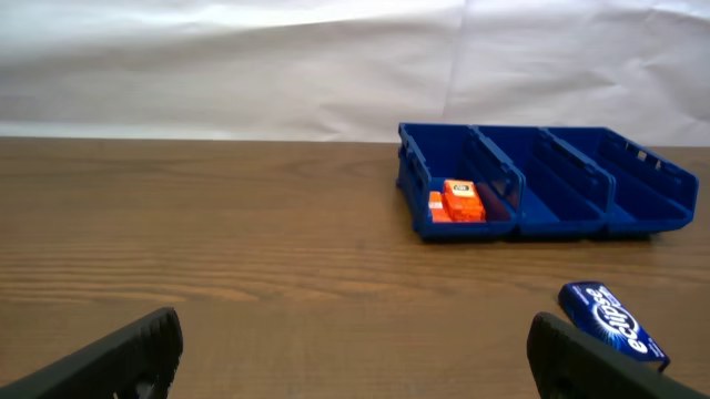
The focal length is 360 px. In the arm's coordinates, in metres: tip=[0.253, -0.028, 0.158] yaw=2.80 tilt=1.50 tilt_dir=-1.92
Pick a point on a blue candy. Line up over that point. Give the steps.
Blue candy: at (612, 323)
Spot straight below the gripper: below the picture
Gap right in the picture ≈ 0.207 m
Gap up in the picture ≈ 0.137 m
Picture right, in the arm's axes = (cos(yaw), sin(yaw)) = (cos(2.80), sin(2.80)) = (-0.942, 0.335)
Picture up, in the arm's axes = (-sin(yaw), cos(yaw)) = (-0.335, -0.942)
Move = gap right · picture right + gap up · picture up = 0.207 · (-0.942, 0.335) + 0.137 · (-0.335, -0.942) = (-0.241, -0.060) m
New position = tip + move = (0.253, -0.028) + (-0.241, -0.060) = (0.012, -0.088) m
Distance to move = √((-0.241)² + (-0.060)²) = 0.248 m
Already lined up (within 0.02 m)? 0.248 ≥ 0.02, so no
